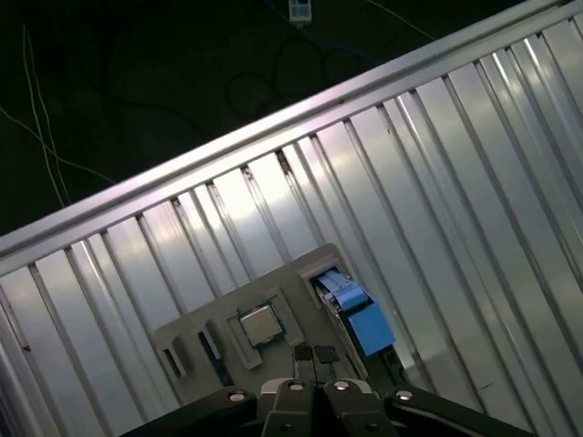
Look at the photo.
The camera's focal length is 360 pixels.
1. Estimate how far from the lens the spot at pixel (499,360) is. (Unit: metres)
0.384 m
2. Which object lies further away from the lens, the spot at pixel (127,403) or the spot at pixel (207,408)?
the spot at pixel (127,403)
3. Report the depth value at the spot at pixel (448,391). (Unit: metres)
0.379 m
4. In this picture, how far from the camera is the spot at pixel (158,48) (metres)?
1.203 m
